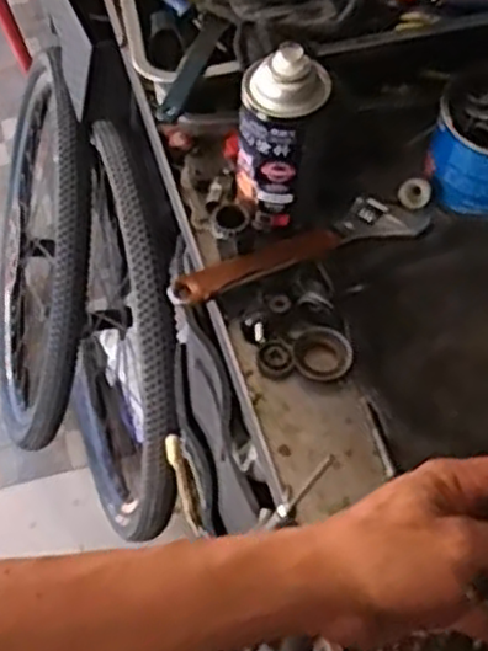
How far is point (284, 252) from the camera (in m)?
0.711
